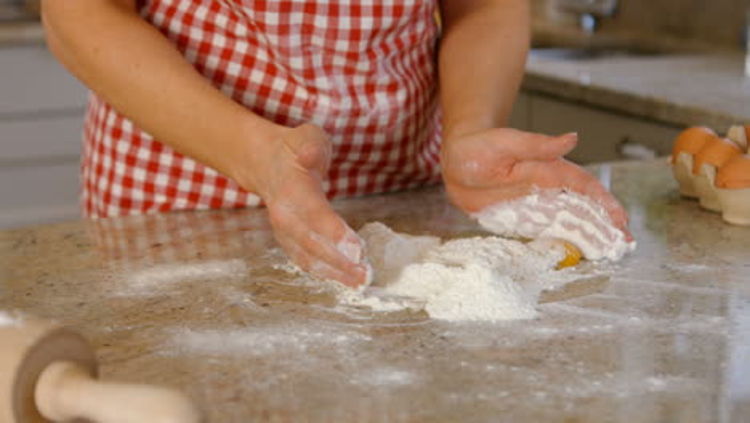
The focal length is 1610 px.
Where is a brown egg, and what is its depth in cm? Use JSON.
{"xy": [691, 141], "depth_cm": 173.2}
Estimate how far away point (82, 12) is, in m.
1.685
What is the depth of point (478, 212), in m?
1.669
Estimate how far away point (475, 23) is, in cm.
188.2
